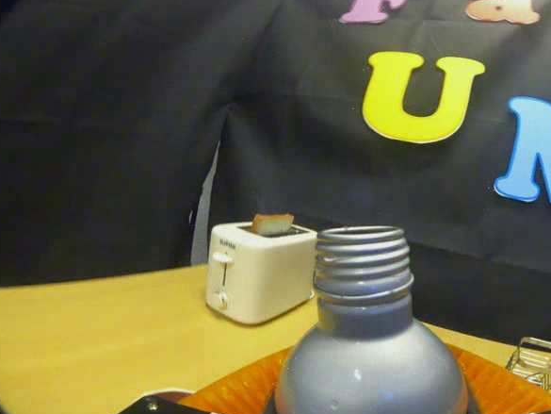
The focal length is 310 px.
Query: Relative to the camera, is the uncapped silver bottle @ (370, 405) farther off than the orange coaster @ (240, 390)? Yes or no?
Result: no
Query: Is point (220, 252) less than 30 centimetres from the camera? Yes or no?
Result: no
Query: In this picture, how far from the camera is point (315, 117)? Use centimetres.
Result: 89.3 centimetres
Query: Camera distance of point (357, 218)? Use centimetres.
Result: 78.0 centimetres
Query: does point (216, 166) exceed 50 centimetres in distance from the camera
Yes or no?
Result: yes
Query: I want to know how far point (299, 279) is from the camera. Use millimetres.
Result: 601 millimetres
